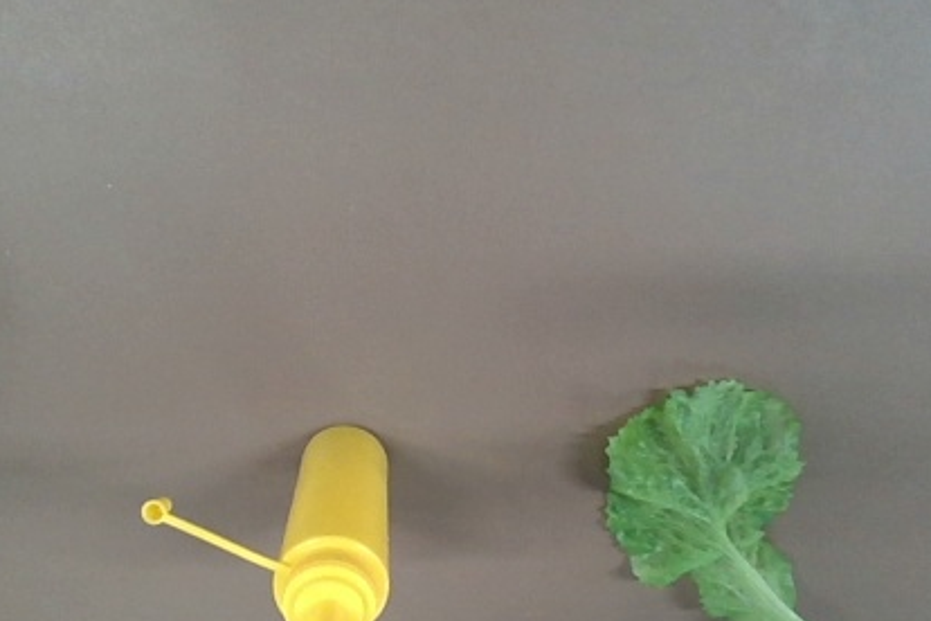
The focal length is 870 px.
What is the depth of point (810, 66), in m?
0.427
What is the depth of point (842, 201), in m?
0.448
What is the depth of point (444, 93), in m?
0.426
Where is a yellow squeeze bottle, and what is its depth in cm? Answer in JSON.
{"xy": [329, 577], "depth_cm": 34.1}
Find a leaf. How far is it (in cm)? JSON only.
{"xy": [704, 471], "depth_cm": 47.1}
